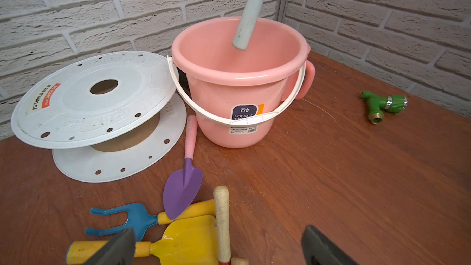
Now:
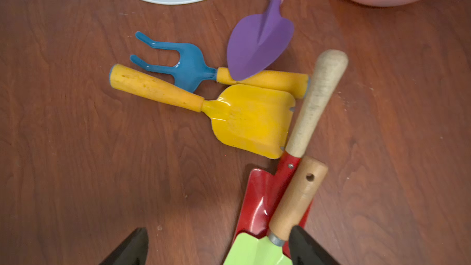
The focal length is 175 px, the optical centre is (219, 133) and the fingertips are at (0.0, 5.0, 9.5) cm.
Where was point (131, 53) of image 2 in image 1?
[86, 226]
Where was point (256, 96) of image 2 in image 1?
[190, 225]
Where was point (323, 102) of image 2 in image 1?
[225, 216]
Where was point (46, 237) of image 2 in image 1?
out of view
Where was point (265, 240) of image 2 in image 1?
out of view
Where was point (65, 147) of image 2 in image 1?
out of view
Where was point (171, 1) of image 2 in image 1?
[118, 177]
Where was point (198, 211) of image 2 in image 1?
out of view
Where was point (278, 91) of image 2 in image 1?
[203, 216]
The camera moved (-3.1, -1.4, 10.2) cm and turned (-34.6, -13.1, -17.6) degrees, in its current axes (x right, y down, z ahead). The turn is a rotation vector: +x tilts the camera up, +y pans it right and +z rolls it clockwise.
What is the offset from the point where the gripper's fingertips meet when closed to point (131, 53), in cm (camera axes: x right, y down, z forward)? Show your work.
In image 1: (86, 226)
Lens distortion: small, but non-square pixels can throw off triangulation
Depth by eye ≈ 23.3 cm
Right of the camera ≈ -11.6 cm
Down from the camera ≈ -10.0 cm
Offset = (right, down, depth) - fingertips = (-11.6, -10.0, 23.3) - (0.0, 5.0, 9.5) = (-11.6, -15.0, 13.8) cm
Between the fingers? no
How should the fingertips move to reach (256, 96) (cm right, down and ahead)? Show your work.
In image 1: (190, 225)
Lens distortion: small
Without the rotation = (190, 225) rotated by (34.6, 13.1, 17.6) degrees = (224, 107)
Parallax in x = 224 - 256 = -32 px
Pixels from centre = 224 - 219 = 5 px
Depth = (focal length * move right - pixels from centre * move ahead) / parallax = (175 * (-3.1) - 5 * 10.2) / (-32) = (-542.5 - 51) / (-32) = -593.5 / (-32) = 18.5 cm
Right of the camera ≈ 4.0 cm
Down from the camera ≈ -3.6 cm
Offset = (right, down, depth) - fingertips = (4.0, -3.6, 18.5) - (0.0, 5.0, 9.5) = (4.0, -8.6, 9.0) cm
Between the fingers? no
